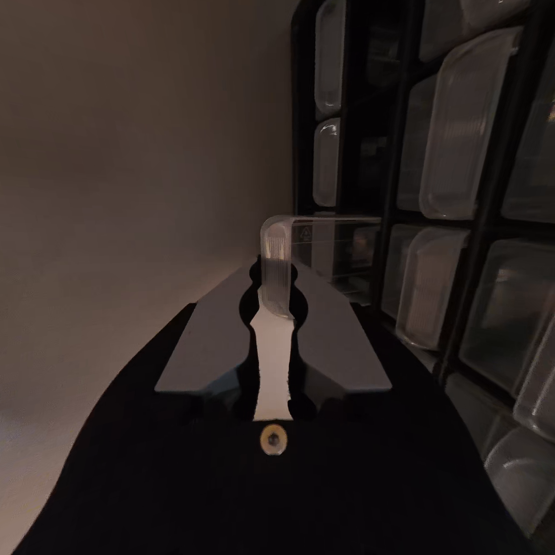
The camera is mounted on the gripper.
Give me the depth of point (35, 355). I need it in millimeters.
192 mm
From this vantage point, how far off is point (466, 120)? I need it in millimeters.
80 mm
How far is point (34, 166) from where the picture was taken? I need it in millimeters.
154 mm
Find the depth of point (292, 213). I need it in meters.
0.222 m
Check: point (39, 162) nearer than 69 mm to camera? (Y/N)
N
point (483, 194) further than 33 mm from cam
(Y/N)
Y
